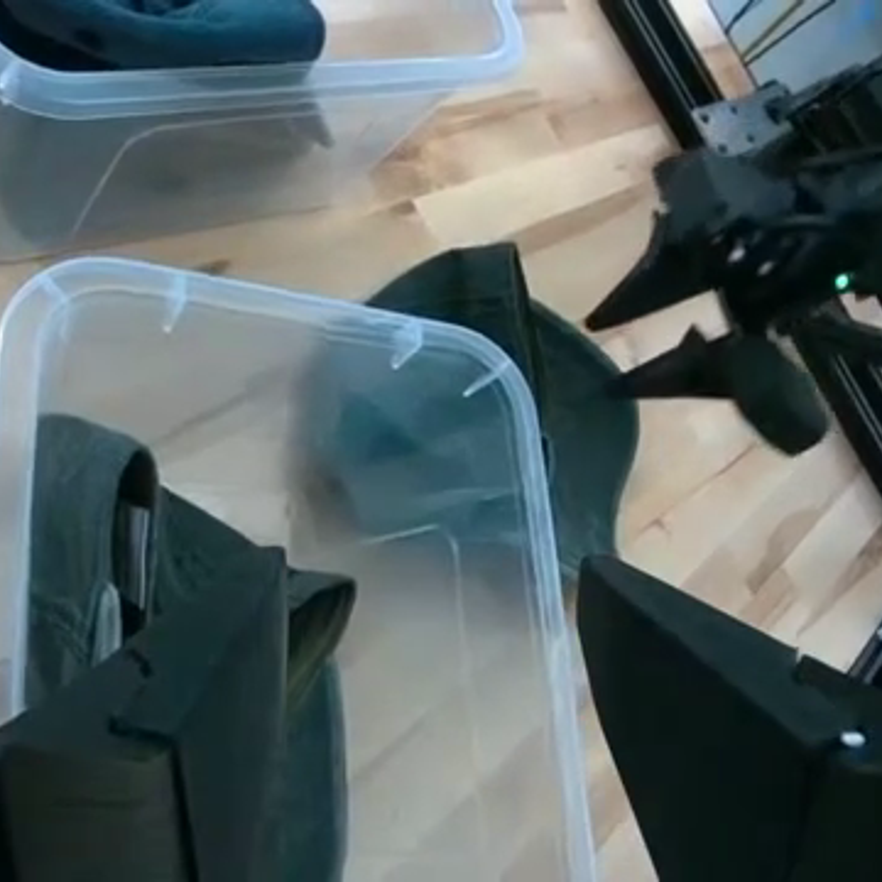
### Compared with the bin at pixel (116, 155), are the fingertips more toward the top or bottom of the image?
Bottom.

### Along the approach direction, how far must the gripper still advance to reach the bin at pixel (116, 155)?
24.8 centimeters.

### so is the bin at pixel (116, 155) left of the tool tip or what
Yes.

